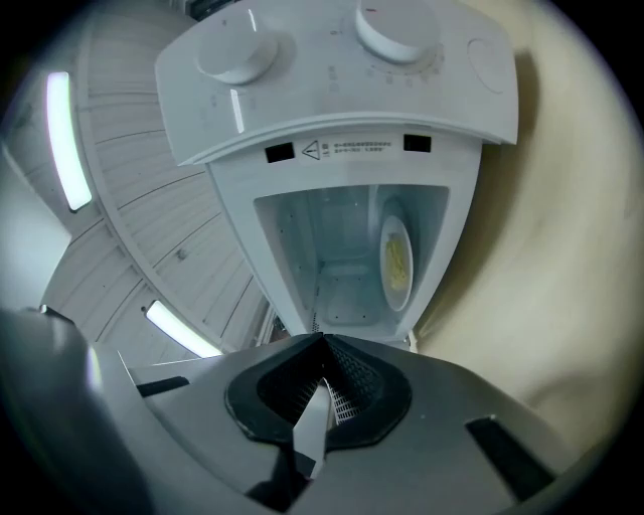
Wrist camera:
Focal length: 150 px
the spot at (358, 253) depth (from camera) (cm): 45.5
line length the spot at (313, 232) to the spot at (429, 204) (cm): 31.3
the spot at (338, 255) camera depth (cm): 46.7
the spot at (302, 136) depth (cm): 8.7
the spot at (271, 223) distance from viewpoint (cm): 15.2
